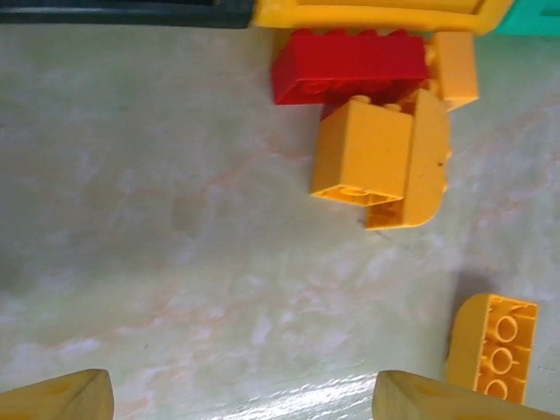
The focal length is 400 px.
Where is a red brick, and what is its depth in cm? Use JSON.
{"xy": [348, 65], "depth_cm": 17.0}
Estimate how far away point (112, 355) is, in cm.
17.6
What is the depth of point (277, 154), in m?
0.20
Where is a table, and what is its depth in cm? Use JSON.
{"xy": [118, 232], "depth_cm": 17.7}
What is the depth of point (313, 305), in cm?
19.8
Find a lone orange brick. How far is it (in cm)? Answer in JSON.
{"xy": [495, 347], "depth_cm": 19.9}
